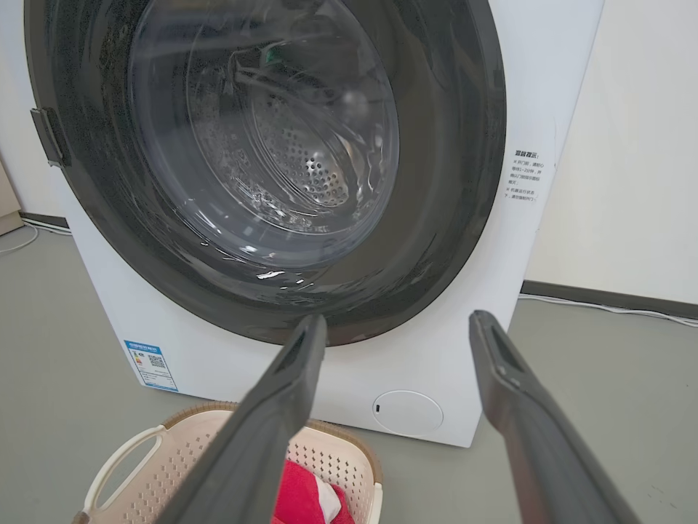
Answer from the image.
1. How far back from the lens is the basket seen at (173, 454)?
47.2 cm
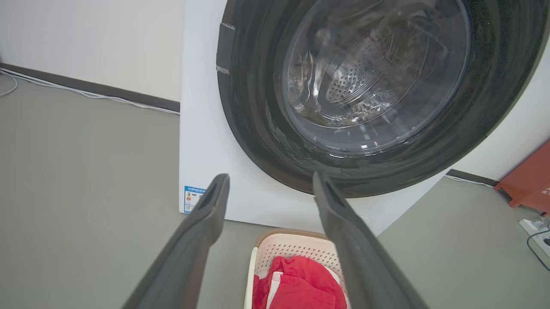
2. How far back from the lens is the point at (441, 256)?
70.9 cm
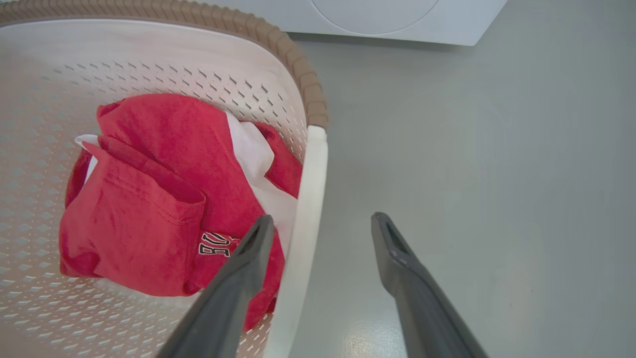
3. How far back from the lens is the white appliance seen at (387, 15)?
20.5 cm
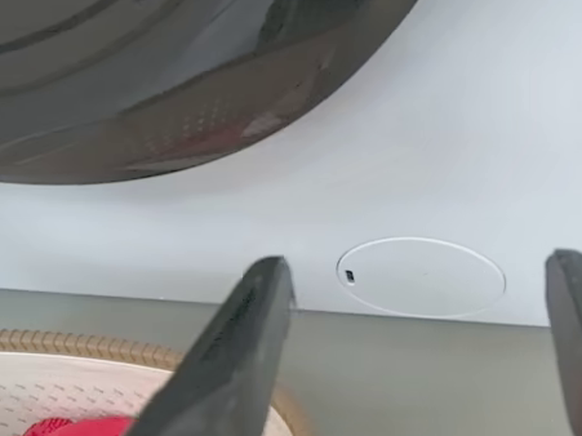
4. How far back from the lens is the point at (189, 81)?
22.7 cm
